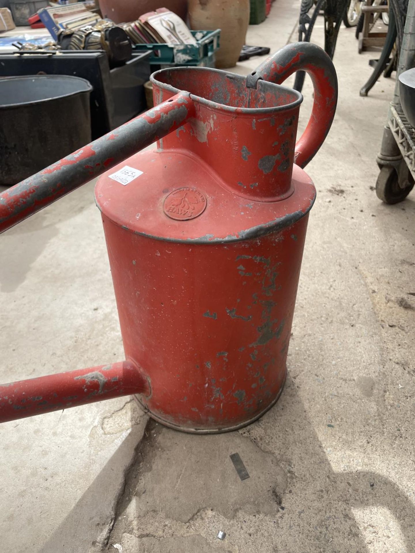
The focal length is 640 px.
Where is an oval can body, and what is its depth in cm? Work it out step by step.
Position in the image: (203, 287)
Endpoints: (177, 152), (230, 429)
Size in the image = √((230 - 177)² + (429 - 152)²) = 282 px
Actual size ≈ 29.4 cm
Distance from the camera = focal length · actual size / size in the image = 640 · 29.4 / 282 = 66.7 cm
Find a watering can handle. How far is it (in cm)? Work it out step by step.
Position in the image: (321, 90)
Endpoints: (291, 44), (318, 149)
Size in the image = √((318 - 291)² + (149 - 44)²) = 108 px
Actual size ≈ 11.9 cm
Distance from the camera = focal length · actual size / size in the image = 640 · 11.9 / 108 = 70.5 cm
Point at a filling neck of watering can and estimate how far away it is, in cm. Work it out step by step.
Position in the image: (236, 128)
Endpoints: (162, 69), (292, 189)
Size in the image = √((292 - 162)² + (189 - 69)²) = 177 px
Actual size ≈ 17.4 cm
Distance from the camera = focal length · actual size / size in the image = 640 · 17.4 / 177 = 62.9 cm
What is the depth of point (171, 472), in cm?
74.7
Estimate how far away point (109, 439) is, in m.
0.783
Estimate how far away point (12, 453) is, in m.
0.770
